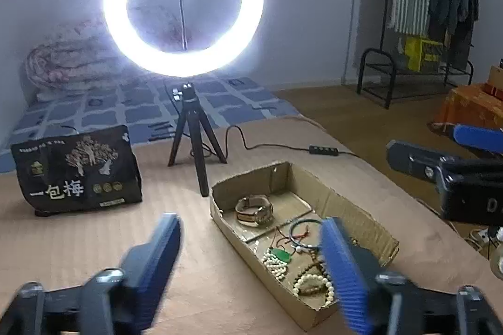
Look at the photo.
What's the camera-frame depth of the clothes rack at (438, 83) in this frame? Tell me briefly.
253.8 cm.
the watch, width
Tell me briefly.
Around 6.4 cm, I'd say.
